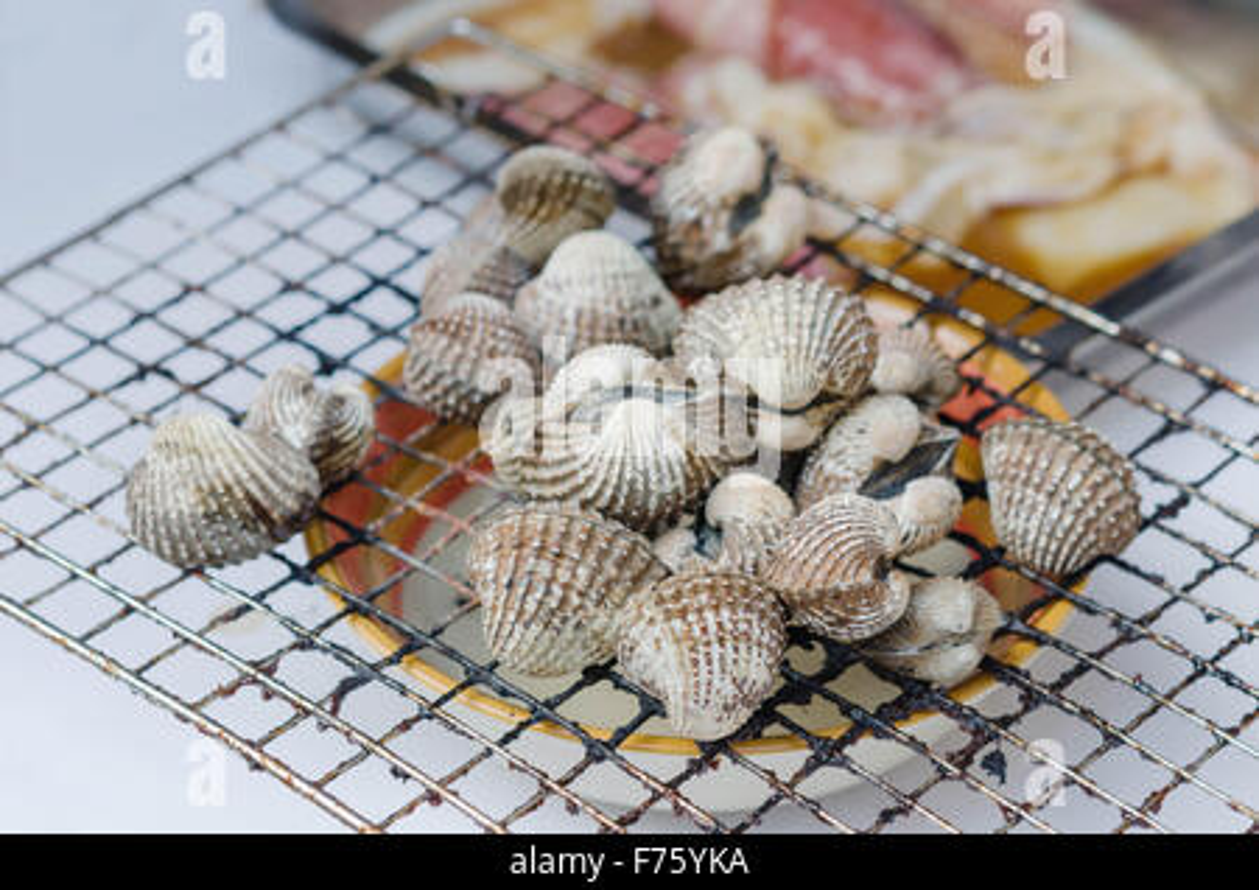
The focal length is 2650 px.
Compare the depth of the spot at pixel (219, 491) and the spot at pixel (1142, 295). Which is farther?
the spot at pixel (1142, 295)
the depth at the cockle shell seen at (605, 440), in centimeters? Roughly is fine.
about 48 cm
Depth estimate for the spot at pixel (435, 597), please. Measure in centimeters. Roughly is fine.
about 52 cm
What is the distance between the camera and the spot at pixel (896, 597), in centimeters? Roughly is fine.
about 47 cm
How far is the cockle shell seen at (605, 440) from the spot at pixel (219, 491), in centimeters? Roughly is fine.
about 7 cm
